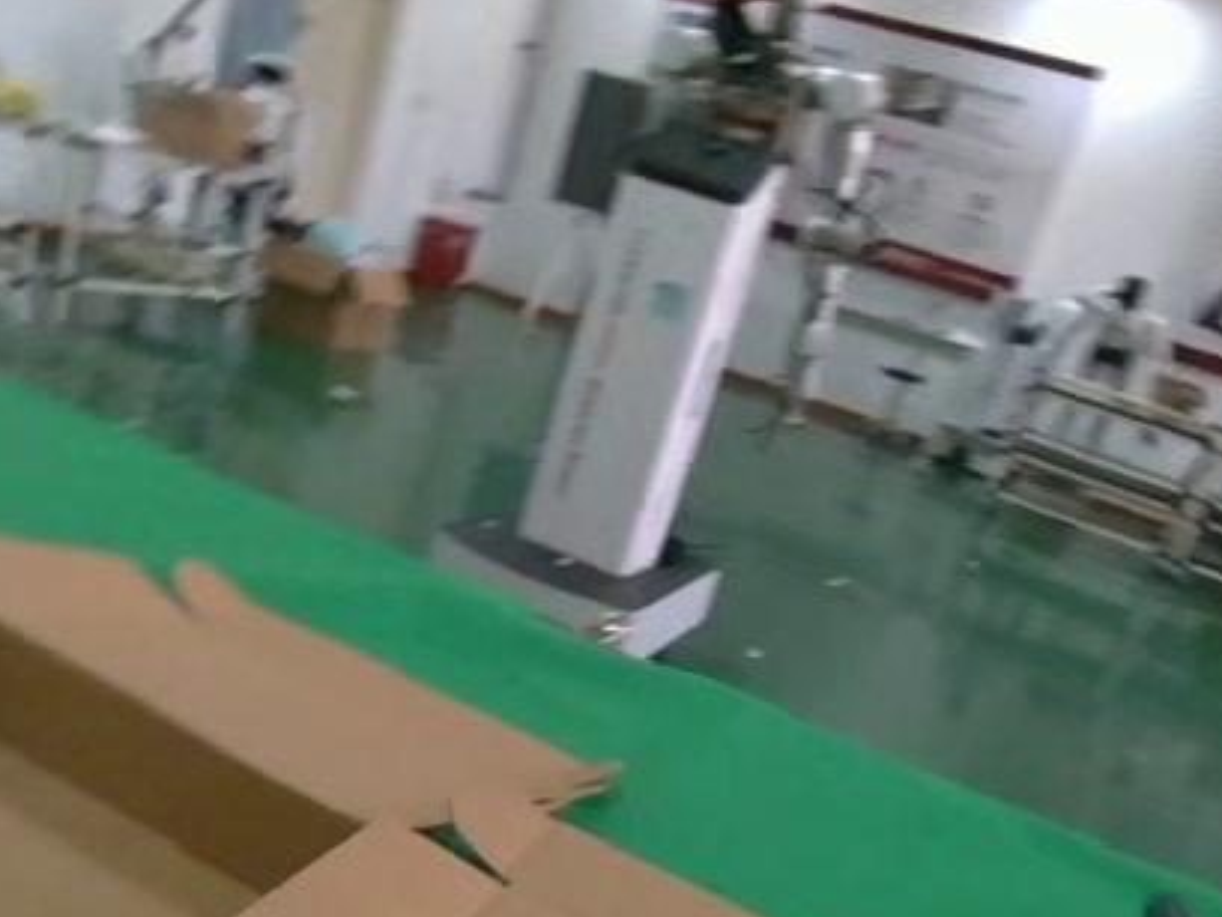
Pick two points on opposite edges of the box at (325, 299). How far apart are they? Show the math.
Real span ≈ 60.4 cm
Edges: (268, 283), (395, 319)
Span in pixels = sqrt((395 - 268)^2 + (319 - 283)^2) = 132 px
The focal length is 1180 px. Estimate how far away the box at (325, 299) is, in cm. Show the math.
Distance from the camera = focal length * real span / span in pixels = 1180 * 60.4 / 132 = 539.9 cm
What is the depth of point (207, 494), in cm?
87.7
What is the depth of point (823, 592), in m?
3.978
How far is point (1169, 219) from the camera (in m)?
5.868
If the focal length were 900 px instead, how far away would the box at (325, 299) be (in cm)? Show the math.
Distance from the camera = focal length * real span / span in pixels = 900 * 60.4 / 132 = 411.8 cm
